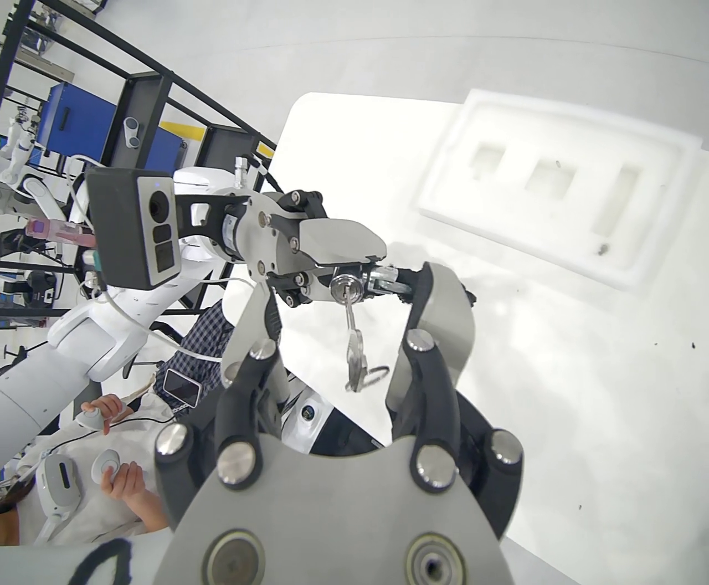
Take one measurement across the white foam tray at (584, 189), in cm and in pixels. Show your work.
True size ≈ 21.2 cm
Edge pixels: (530, 254), (585, 107)
Apparent size = sqrt((585 - 530)^2 + (254 - 107)^2) = 157 px
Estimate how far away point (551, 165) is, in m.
0.35
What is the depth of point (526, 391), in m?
0.37
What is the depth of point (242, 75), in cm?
179.4
